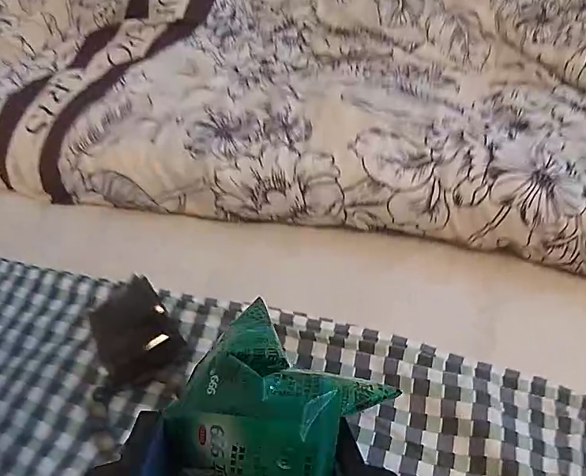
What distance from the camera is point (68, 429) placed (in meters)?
0.253

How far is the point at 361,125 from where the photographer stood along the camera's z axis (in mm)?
401

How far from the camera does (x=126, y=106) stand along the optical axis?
487 millimetres

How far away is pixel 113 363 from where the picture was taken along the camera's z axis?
258 mm

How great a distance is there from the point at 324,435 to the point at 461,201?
0.301m

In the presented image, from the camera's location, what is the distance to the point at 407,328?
0.323 meters

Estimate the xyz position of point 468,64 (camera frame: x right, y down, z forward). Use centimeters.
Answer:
(22.2, -22.1, 55.9)

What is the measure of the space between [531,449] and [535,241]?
0.586 feet

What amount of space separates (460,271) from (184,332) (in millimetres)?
216

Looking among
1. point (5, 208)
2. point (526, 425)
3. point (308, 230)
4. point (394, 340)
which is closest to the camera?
point (526, 425)

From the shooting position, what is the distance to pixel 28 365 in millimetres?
293

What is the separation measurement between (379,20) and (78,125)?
0.394 meters

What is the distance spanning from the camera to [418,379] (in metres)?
0.271

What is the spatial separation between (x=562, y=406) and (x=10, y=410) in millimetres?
346

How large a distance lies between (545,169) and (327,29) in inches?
14.78

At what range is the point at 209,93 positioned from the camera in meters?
0.497

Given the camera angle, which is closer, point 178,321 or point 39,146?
point 178,321

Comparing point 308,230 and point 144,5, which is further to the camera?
point 144,5

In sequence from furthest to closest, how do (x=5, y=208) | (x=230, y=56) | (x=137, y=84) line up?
(x=230, y=56) → (x=137, y=84) → (x=5, y=208)

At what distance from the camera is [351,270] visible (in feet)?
1.231

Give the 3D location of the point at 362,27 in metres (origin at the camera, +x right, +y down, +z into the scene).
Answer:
(0.094, -0.277, 0.595)

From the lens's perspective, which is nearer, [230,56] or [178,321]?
[178,321]

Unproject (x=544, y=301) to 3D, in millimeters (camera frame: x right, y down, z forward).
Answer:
(196, 44, 341)
